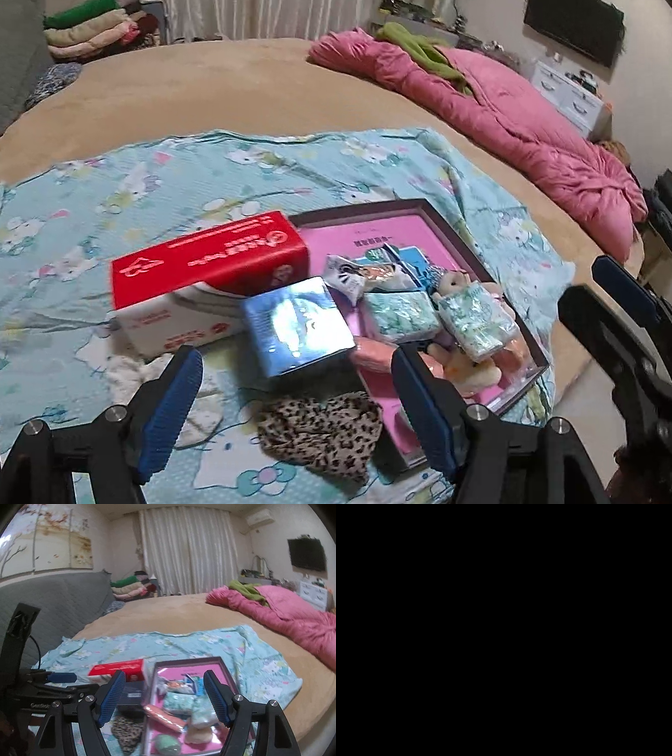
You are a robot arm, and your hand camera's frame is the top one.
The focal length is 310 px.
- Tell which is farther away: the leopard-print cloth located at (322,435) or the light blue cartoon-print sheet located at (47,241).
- the light blue cartoon-print sheet
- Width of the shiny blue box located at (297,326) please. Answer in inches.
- 3in
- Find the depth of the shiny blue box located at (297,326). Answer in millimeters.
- 247mm
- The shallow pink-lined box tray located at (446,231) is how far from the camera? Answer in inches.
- 16in
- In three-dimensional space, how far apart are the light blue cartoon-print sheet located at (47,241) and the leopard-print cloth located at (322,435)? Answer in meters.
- 0.44m
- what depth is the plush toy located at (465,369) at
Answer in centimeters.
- 26cm
